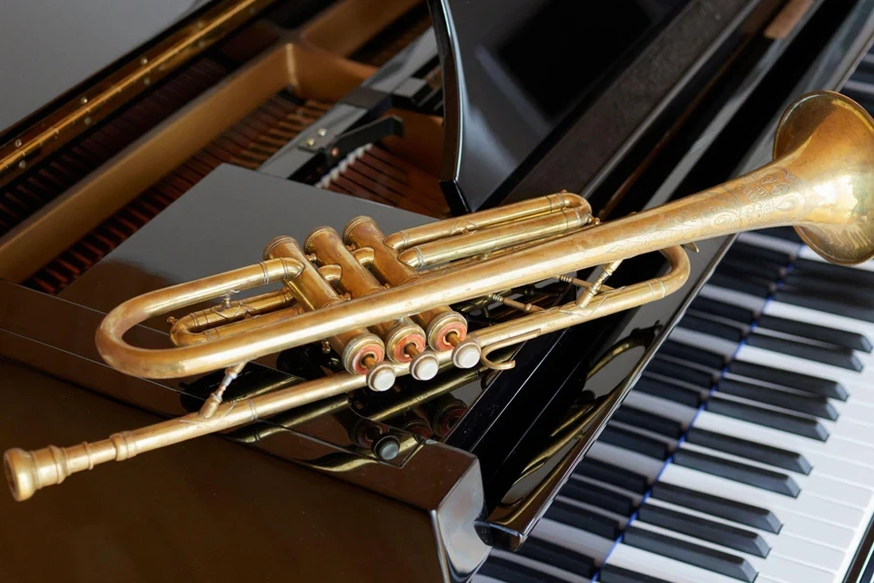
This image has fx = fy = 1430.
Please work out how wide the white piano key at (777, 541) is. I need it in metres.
about 0.019 m
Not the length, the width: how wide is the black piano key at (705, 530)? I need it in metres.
about 0.013 m
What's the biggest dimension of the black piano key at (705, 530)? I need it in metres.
about 0.087 m
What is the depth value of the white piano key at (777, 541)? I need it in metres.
about 0.915 m
